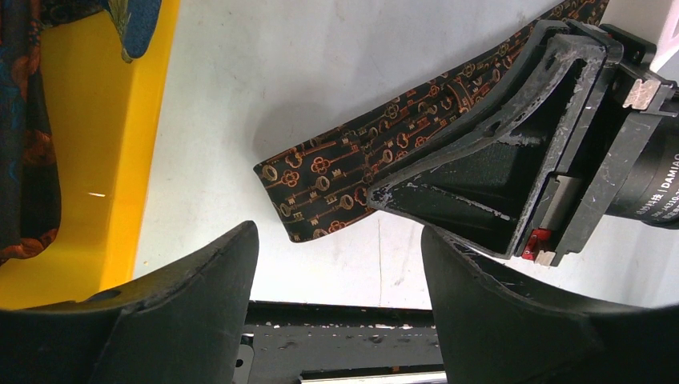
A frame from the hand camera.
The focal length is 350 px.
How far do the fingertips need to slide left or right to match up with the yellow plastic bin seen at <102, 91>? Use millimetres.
Probably 125 millimetres to the left.
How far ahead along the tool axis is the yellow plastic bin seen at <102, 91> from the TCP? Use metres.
I'd say 0.077 metres.
